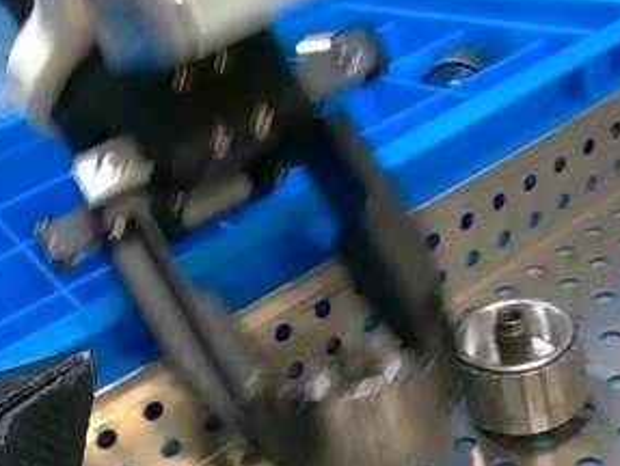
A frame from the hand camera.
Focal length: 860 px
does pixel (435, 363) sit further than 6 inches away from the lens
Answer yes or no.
Yes.

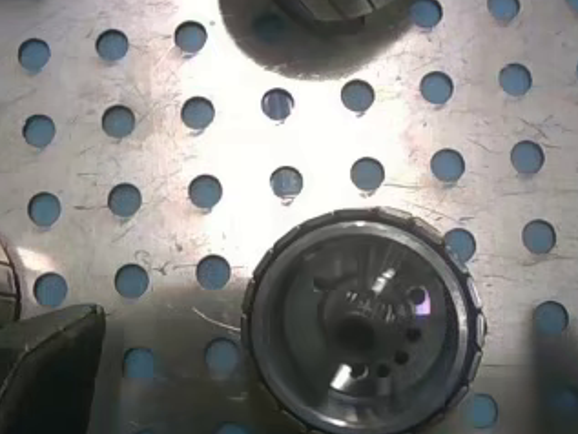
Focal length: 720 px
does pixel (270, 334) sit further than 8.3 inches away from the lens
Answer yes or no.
No.

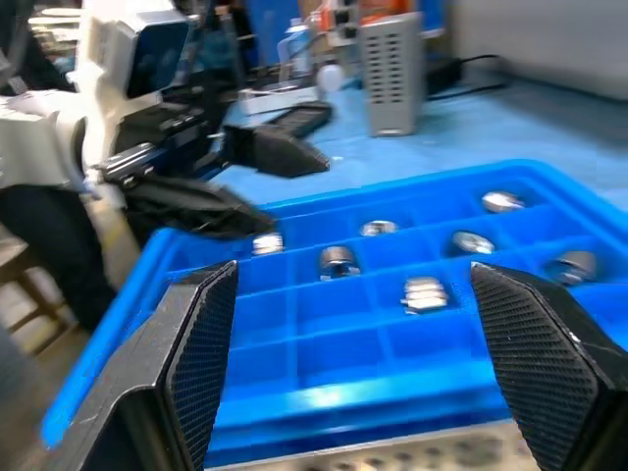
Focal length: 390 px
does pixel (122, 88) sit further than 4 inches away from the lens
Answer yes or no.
Yes.

